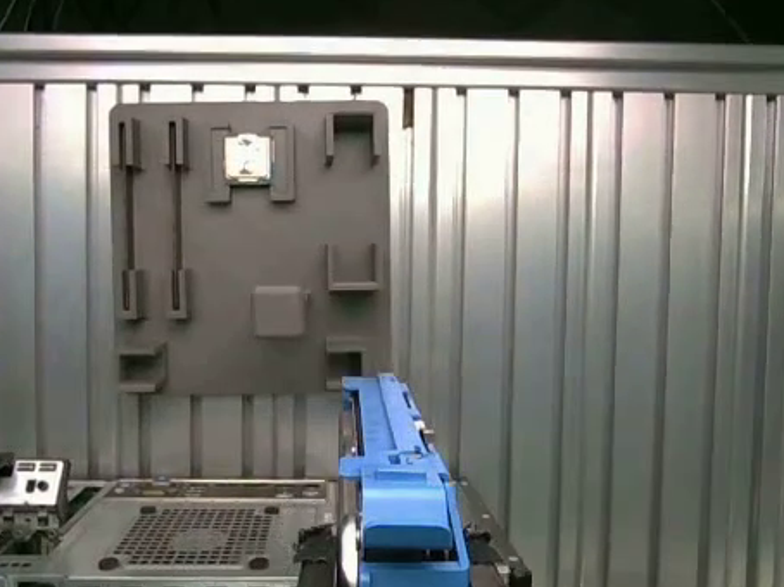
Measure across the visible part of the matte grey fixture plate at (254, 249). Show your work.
Actual span: about 21.7 cm
Edge pixels: (249, 102), (252, 393)
Span in the image = sqrt((252 - 249)^2 + (393 - 102)^2) = 291 px
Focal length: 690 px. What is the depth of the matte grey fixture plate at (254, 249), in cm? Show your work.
Distance from the camera = focal length * actual span / span in the image = 690 * 21.7 / 291 = 51.5 cm
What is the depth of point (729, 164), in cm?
51.7
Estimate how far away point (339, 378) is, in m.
0.487
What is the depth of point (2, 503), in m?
0.388
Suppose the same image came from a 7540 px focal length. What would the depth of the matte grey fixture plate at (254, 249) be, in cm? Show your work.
Distance from the camera = focal length * actual span / span in the image = 7540 * 21.7 / 291 = 562.3 cm
